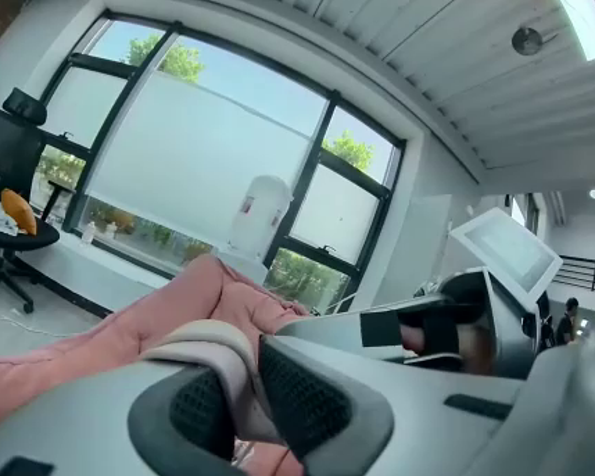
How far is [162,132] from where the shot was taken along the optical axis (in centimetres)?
140.8

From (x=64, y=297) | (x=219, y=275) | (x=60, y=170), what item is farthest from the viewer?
(x=60, y=170)

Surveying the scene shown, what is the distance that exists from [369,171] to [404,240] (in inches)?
31.48

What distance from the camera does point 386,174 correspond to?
87.80 inches

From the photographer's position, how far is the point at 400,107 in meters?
1.857

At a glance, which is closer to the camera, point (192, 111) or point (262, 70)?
point (192, 111)

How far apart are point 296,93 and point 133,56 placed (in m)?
1.626

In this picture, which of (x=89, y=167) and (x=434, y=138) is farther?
(x=434, y=138)

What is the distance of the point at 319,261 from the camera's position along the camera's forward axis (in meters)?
1.978

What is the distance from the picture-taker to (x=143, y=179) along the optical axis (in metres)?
1.388

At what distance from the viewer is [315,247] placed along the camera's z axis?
6.413 ft

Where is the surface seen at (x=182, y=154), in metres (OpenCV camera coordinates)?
(-0.923, -0.698, 1.489)

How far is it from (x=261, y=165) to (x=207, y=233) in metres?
0.745

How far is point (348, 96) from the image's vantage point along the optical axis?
6.239ft

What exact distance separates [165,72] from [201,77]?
340 millimetres

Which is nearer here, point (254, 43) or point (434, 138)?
point (254, 43)

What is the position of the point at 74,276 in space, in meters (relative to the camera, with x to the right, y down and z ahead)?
(-1.520, 0.289, 0.947)

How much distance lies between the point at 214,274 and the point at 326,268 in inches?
61.43

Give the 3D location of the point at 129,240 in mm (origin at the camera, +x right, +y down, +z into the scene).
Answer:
(-1400, 29, 1422)

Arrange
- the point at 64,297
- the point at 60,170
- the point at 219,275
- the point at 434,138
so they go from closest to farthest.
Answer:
the point at 219,275
the point at 64,297
the point at 60,170
the point at 434,138

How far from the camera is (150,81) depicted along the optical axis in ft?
4.286

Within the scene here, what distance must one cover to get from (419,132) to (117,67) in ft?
9.833

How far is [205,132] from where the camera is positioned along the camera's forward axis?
1.546m
